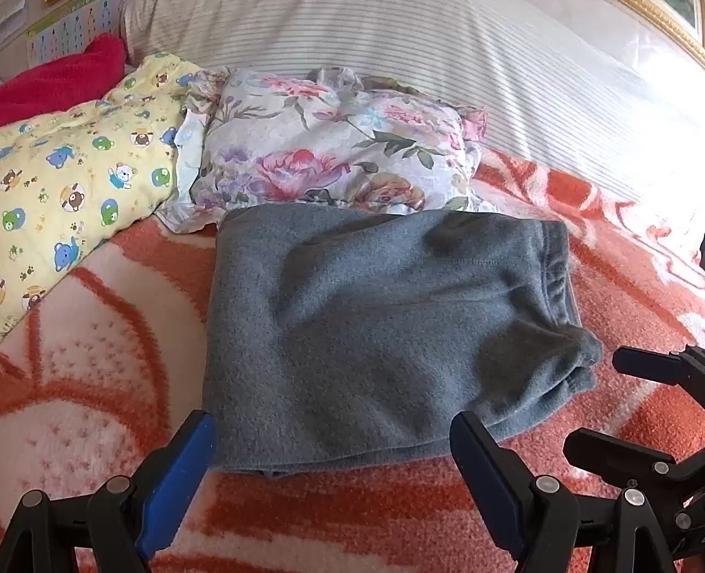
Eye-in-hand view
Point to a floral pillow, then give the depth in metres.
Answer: column 339, row 143, 0.430 meters
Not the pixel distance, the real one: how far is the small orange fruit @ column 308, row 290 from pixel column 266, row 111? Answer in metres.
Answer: No small orange fruit in this image.
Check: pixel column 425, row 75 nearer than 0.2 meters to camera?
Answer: No.
